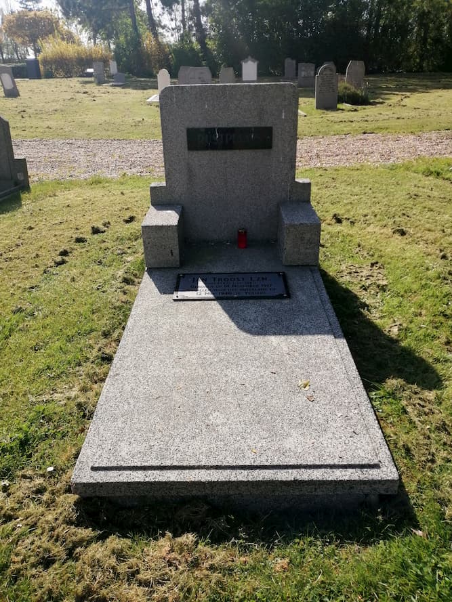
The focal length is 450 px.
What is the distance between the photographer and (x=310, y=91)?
78.0 feet

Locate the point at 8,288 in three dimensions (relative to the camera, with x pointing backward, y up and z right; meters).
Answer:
(-5.07, 0.14, -2.47)

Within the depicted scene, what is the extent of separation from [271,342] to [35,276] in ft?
10.5

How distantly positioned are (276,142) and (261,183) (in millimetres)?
470

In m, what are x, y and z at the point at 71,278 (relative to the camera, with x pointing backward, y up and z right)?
(-5.23, 0.26, -1.81)

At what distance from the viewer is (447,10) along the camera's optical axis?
30297mm

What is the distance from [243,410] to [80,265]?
3.44 metres

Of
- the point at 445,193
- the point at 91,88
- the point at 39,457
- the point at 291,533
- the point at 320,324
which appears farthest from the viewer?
the point at 91,88

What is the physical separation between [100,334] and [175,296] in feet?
2.57

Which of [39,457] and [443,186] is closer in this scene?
[39,457]

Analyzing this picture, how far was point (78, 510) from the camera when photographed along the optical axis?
2512 mm

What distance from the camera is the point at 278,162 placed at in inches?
198

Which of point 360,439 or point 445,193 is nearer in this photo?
point 360,439

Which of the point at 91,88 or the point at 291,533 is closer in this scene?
the point at 291,533

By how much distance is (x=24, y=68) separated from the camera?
1617 inches

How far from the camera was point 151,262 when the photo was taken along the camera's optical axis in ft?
15.9

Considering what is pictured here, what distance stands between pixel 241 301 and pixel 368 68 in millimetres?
34322

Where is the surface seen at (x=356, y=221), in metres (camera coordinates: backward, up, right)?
(-6.53, 1.16, 1.91)

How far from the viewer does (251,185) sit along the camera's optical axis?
517 centimetres

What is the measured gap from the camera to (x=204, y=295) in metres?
4.32

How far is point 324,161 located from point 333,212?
148 inches

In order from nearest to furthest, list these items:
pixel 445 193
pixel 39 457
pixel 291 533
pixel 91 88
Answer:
1. pixel 291 533
2. pixel 39 457
3. pixel 445 193
4. pixel 91 88

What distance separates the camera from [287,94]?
15.5 ft
